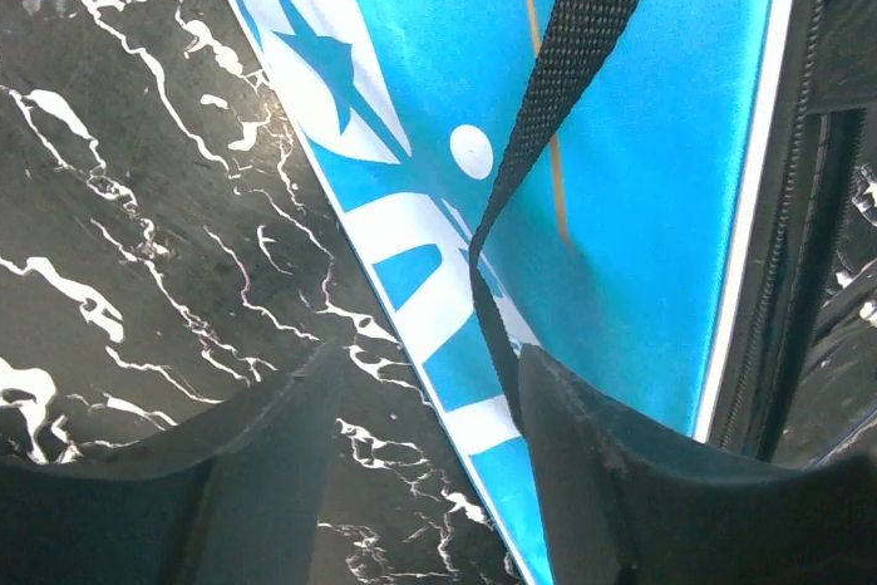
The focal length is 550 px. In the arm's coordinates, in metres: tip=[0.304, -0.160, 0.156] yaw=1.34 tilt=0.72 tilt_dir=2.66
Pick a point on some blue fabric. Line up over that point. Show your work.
Blue fabric: at (350, 52)
Where the gripper would land: (375, 276)
Gap right in the picture ≈ -0.011 m
Gap up in the picture ≈ 0.103 m
Picture right, in the arm's axes = (cos(yaw), sin(yaw)) = (cos(1.34), sin(1.34)) = (0.229, 0.973)
Picture up, in the arm's axes = (-sin(yaw), cos(yaw)) = (-0.973, 0.229)
Move = gap right × picture right + gap up × picture up = -0.011 × (0.229, 0.973) + 0.103 × (-0.973, 0.229) = (-0.103, 0.013) m
Target = tip + move = (0.304, -0.160) + (-0.103, 0.013) = (0.201, -0.147) m
Length of the move = √((-0.103)² + 0.013²) = 0.104 m
Lined up already (within 0.02 m)? 0.104 ≥ 0.02, so no
